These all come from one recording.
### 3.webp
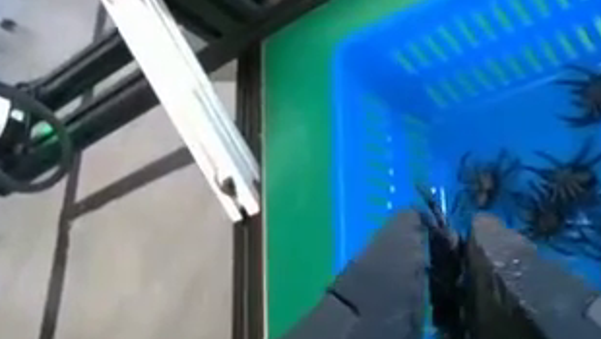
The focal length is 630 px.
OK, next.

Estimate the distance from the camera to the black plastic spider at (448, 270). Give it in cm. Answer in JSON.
{"value_cm": 9.6}
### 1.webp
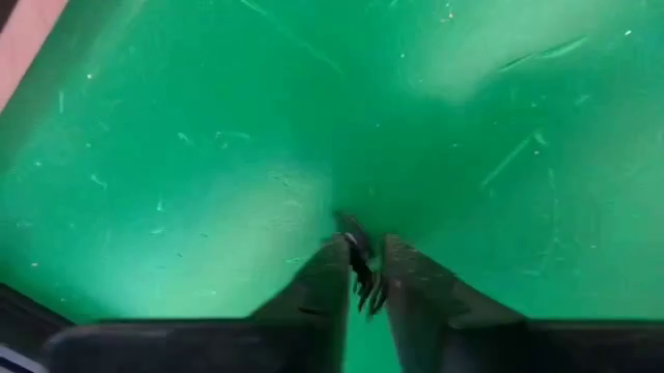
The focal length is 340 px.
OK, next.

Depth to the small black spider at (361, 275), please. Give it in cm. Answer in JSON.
{"value_cm": 10.6}
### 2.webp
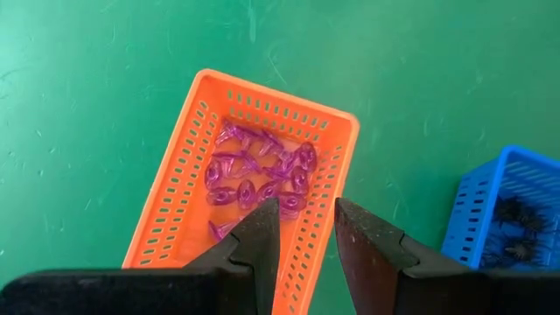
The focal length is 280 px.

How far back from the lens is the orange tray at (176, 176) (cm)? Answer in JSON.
{"value_cm": 19.0}
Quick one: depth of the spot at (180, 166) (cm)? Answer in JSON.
{"value_cm": 19.2}
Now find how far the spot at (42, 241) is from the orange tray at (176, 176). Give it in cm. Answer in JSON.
{"value_cm": 13.2}
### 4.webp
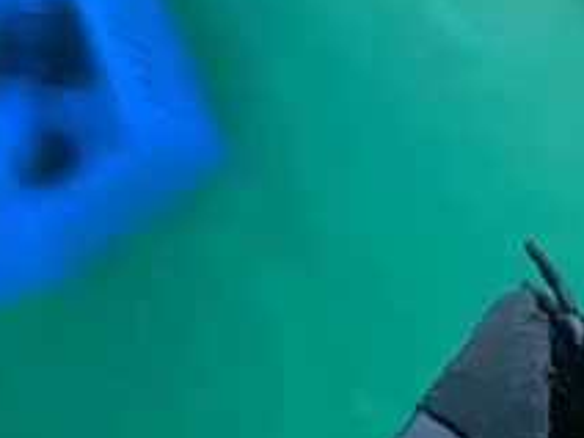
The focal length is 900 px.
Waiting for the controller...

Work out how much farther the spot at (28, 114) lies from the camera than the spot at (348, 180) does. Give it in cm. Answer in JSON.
{"value_cm": 6.8}
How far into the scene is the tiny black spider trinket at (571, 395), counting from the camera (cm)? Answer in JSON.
{"value_cm": 9.2}
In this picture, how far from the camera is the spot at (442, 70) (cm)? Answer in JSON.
{"value_cm": 25.5}
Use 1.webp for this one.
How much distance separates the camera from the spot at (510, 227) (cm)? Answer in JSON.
{"value_cm": 10.3}
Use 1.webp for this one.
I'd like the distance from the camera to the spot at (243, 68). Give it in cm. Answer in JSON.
{"value_cm": 8.4}
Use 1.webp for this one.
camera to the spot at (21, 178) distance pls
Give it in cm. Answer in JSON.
{"value_cm": 10.1}
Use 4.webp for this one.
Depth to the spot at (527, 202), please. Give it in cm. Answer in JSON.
{"value_cm": 23.7}
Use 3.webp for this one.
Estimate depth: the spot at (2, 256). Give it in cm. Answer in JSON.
{"value_cm": 238.9}
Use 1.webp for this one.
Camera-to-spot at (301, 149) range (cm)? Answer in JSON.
{"value_cm": 9.3}
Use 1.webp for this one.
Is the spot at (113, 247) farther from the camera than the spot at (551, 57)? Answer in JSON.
{"value": true}
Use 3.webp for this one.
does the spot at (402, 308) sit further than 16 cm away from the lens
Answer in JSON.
{"value": false}
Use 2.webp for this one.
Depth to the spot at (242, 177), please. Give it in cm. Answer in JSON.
{"value_cm": 23.2}
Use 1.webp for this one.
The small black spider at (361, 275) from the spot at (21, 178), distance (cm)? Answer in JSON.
{"value_cm": 10.9}
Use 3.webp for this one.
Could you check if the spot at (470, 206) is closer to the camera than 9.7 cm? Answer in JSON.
{"value": false}
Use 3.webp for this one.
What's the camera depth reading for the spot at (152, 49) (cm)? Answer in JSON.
{"value_cm": 32.5}
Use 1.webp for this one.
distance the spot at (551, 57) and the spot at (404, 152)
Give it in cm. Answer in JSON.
{"value_cm": 4.1}
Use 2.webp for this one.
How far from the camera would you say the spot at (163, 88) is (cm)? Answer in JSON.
{"value_cm": 24.2}
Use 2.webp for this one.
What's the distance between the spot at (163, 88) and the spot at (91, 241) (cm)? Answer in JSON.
{"value_cm": 13.7}
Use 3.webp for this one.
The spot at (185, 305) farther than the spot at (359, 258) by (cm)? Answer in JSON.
{"value_cm": 150.1}
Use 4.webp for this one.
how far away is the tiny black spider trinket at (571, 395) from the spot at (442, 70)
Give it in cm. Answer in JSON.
{"value_cm": 17.5}
